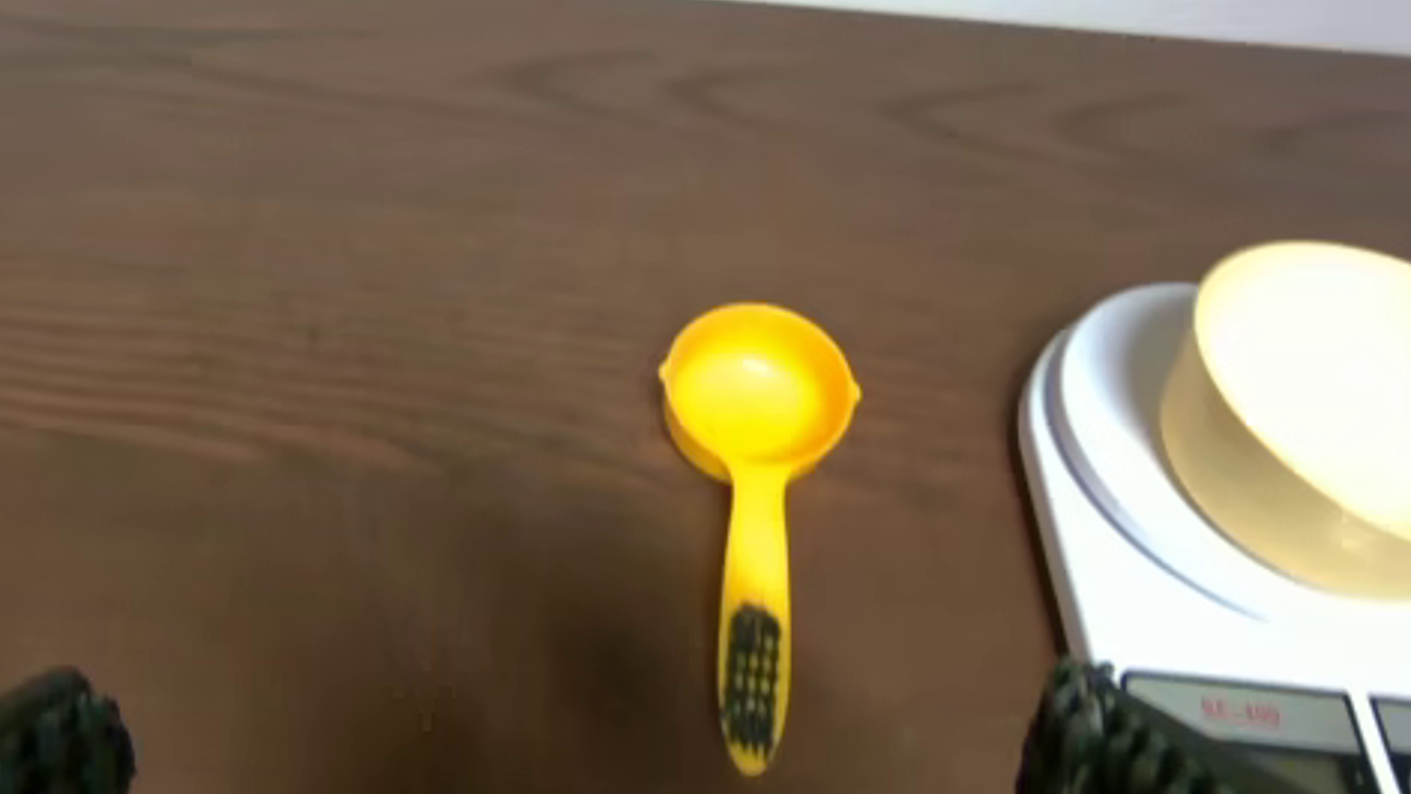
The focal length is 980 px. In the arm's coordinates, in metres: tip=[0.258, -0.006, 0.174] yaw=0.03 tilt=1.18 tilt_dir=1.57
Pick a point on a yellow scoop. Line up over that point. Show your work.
Yellow scoop: at (759, 379)
Where the gripper would land: below the image
Gap right in the image ≈ 0.074 m
Gap up in the image ≈ 0.195 m
Image right, in the arm's axes = (cos(yaw), sin(yaw)) = (cos(0.03), sin(0.03)) = (1.000, 0.030)
Image up, in the arm's axes = (-sin(yaw), cos(yaw)) = (-0.030, 1.000)
Move = gap right · image right + gap up · image up = 0.074 · (1.000, 0.030) + 0.195 · (-0.030, 1.000) = (0.068, 0.197) m
New position = tip + move = (0.258, -0.006) + (0.068, 0.197) = (0.326, 0.191) m
Length of the move = √(0.068² + 0.197²) = 0.208 m
Lined up before moving (within 0.02 m)? 0.208 ≥ 0.02, so no
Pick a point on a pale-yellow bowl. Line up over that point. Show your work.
Pale-yellow bowl: at (1349, 379)
Where the gripper would land: below the image
Gap right in the image ≈ 0.272 m
Gap up in the image ≈ 0.183 m
Image right, in the arm's axes = (cos(yaw), sin(yaw)) = (cos(0.03), sin(0.03)) = (1.000, 0.030)
Image up, in the arm's axes = (-sin(yaw), cos(yaw)) = (-0.030, 1.000)
Move = gap right · image right + gap up · image up = 0.272 · (1.000, 0.030) + 0.183 · (-0.030, 1.000) = (0.267, 0.191) m
New position = tip + move = (0.258, -0.006) + (0.267, 0.191) = (0.525, 0.185) m
Length of the move = √(0.267² + 0.191²) = 0.328 m
Lined up before moving (within 0.02 m)? 0.328 ≥ 0.02, so no
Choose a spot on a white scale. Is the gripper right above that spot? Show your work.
White scale: at (1370, 693)
Where the gripper would land: below the image
Gap right in the image ≈ 0.238 m
Gap up in the image ≈ 0.080 m
Image right, in the arm's axes = (cos(yaw), sin(yaw)) = (cos(0.03), sin(0.03)) = (1.000, 0.030)
Image up, in the arm's axes = (-sin(yaw), cos(yaw)) = (-0.030, 1.000)
Move = gap right · image right + gap up · image up = 0.238 · (1.000, 0.030) + 0.080 · (-0.030, 1.000) = (0.236, 0.087) m
New position = tip + move = (0.258, -0.006) + (0.236, 0.087) = (0.494, 0.081) m
Length of the move = √(0.236² + 0.087²) = 0.252 m
Lined up (within 0.02 m)? 0.252 ≥ 0.02, so no
